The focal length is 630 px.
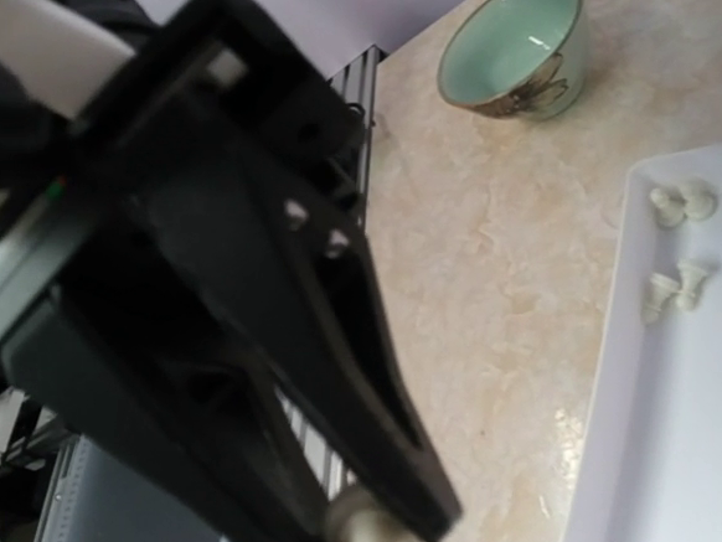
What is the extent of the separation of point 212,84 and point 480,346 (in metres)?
0.290

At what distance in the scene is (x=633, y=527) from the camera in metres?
0.255

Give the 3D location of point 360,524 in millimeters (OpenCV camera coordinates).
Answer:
(0, 45, 108)

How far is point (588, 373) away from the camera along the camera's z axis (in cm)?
31.5

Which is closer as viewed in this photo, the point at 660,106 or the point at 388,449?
the point at 388,449

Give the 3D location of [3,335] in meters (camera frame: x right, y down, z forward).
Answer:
(-0.070, 0.013, 0.113)

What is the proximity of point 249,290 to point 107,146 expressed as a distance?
0.132 feet

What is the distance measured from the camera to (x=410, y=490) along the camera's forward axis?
103 millimetres

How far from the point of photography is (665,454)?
26.1 centimetres

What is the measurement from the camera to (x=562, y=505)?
288 millimetres

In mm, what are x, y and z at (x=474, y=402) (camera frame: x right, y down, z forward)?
(66, 76, 360)

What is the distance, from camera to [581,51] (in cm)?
37.8

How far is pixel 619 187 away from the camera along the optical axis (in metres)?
0.357

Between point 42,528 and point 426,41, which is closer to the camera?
point 426,41

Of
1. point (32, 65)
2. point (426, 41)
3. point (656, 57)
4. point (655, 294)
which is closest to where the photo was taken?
point (32, 65)

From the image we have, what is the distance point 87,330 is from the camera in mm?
110

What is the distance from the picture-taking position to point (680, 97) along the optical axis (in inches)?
13.95

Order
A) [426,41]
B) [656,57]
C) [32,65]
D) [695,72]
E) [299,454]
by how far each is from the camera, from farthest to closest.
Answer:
[426,41] → [656,57] → [695,72] → [299,454] → [32,65]

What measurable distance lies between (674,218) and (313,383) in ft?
0.911

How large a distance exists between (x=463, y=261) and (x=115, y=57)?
0.337 meters

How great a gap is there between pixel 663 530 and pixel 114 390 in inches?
9.38

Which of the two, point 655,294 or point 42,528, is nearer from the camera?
point 655,294

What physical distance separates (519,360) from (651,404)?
8.9 centimetres
